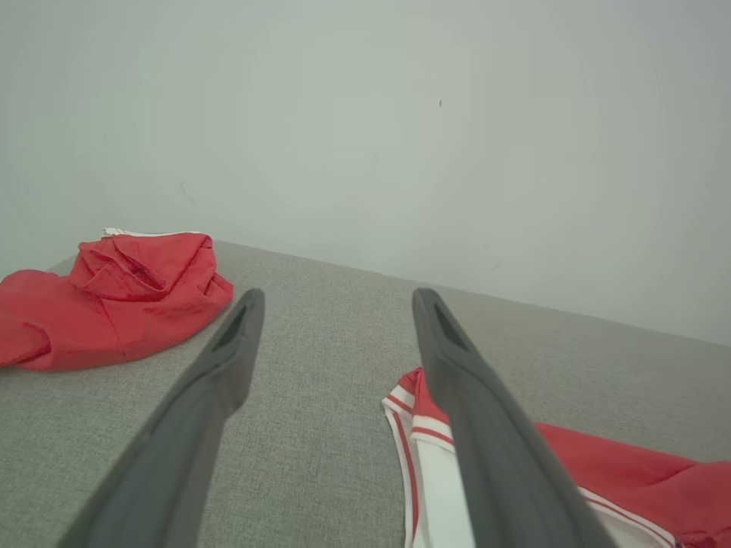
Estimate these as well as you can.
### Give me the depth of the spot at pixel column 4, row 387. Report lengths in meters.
0.225 m

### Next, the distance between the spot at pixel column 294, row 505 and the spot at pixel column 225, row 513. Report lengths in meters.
0.039 m

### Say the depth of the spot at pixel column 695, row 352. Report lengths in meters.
0.525 m

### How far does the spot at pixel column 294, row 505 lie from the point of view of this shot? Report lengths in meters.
0.205 m

